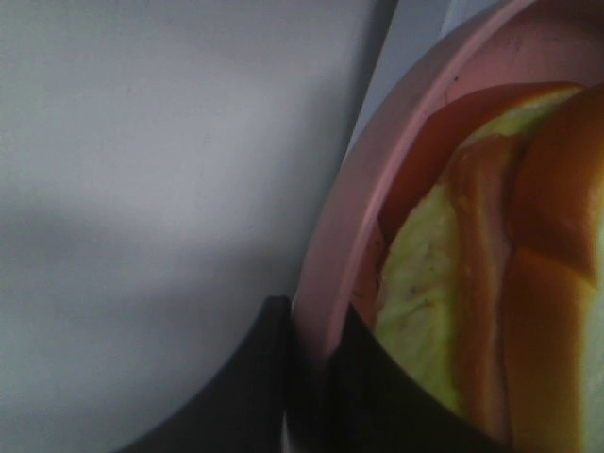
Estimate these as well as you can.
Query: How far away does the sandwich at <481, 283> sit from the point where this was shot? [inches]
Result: ~4.6 in.
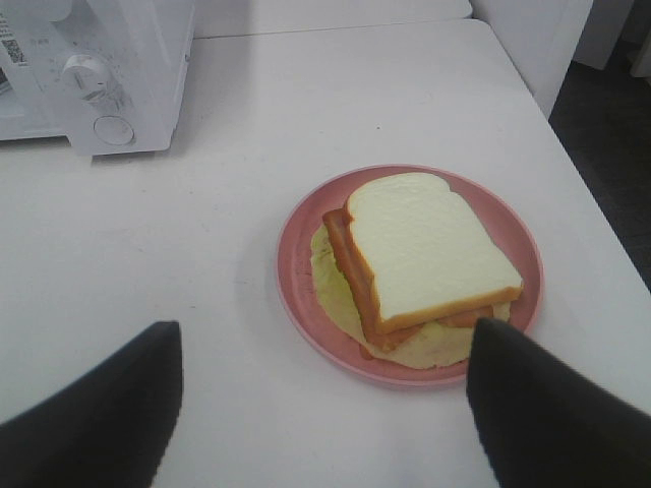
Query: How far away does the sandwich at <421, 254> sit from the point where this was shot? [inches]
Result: ~14.8 in.
